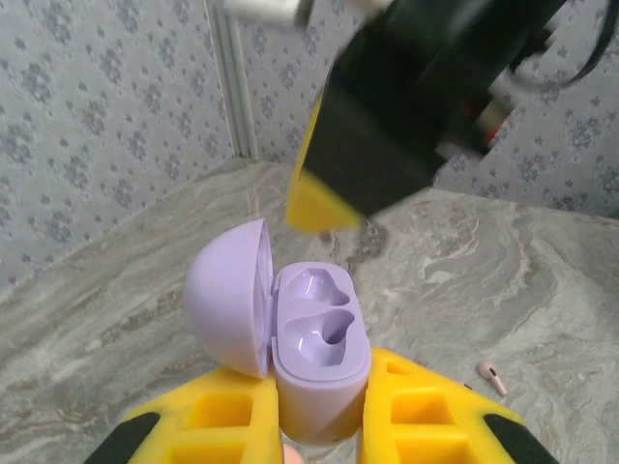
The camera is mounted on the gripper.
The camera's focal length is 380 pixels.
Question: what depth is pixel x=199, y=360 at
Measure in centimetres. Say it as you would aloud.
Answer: Thirty-eight centimetres

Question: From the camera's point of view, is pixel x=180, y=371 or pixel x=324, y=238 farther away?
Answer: Pixel x=324, y=238

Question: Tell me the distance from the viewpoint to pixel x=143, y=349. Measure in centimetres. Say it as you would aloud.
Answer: Forty centimetres

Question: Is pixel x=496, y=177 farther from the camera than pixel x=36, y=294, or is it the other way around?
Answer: Pixel x=496, y=177

